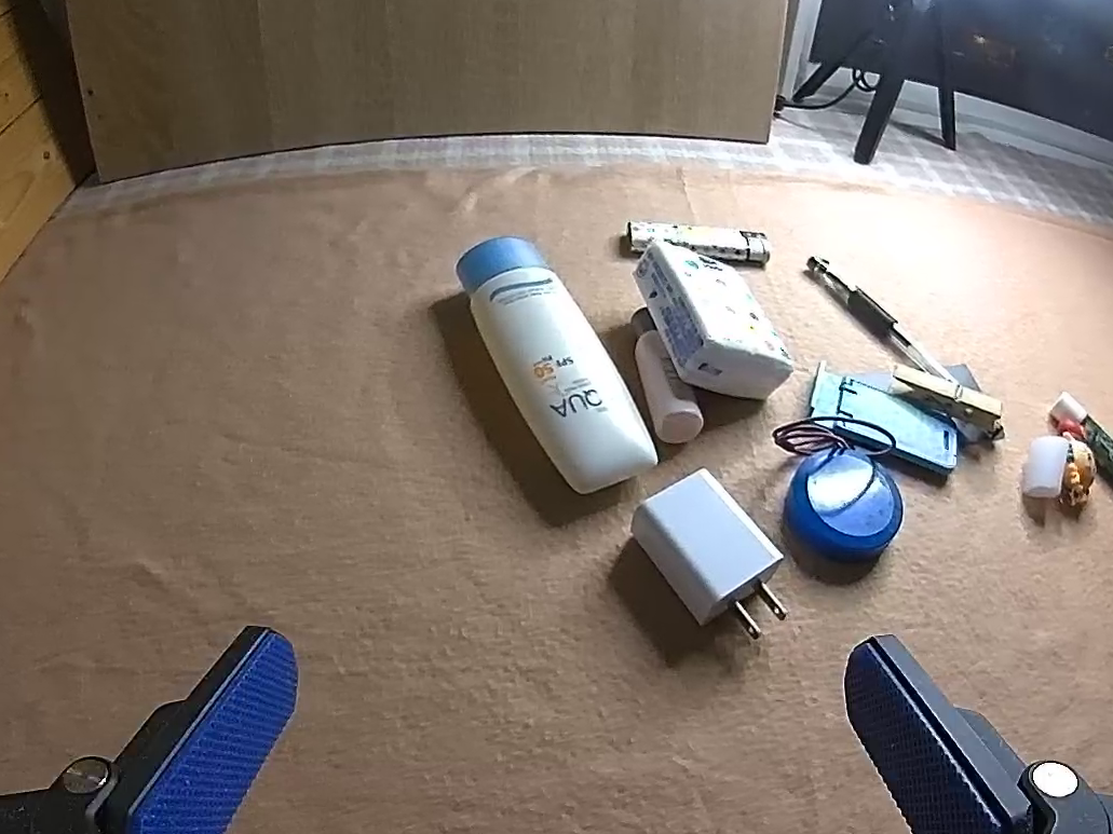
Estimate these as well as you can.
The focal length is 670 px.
In the camera's view, which way would the blue disc need to slide to line up with the white bottle at x=566, y=386: right or left?
Answer: Left.
Suppose this photo were printed on window glass so it reads correctly from indoors. Seen from outdoors, is the blue disc to the left or right of the white bottle at x=566, y=386?
Answer: Left.
